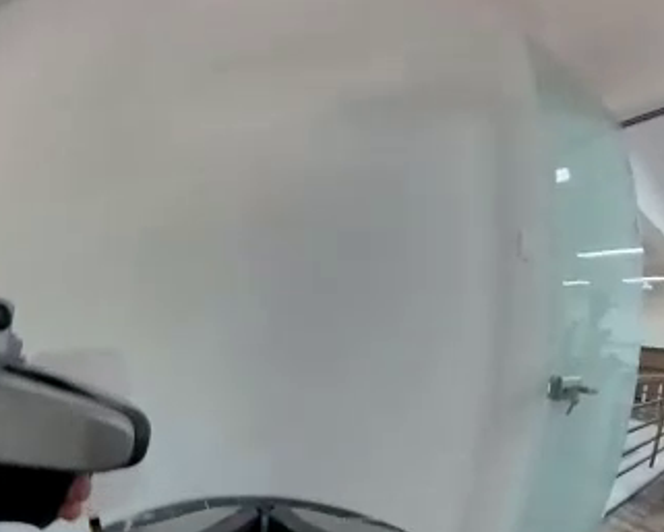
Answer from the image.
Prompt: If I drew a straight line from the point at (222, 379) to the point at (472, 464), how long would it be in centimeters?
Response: ~84.5 cm.

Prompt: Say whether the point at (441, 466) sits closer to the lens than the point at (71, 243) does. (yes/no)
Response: No.

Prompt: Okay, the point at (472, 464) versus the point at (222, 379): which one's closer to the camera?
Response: The point at (222, 379).

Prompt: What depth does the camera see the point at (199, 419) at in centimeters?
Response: ~58.8 cm.

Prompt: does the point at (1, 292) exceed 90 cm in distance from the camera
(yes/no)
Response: No.

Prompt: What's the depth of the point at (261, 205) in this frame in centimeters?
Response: ~73.3 cm.

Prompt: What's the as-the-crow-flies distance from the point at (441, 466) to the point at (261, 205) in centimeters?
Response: ~89.7 cm.

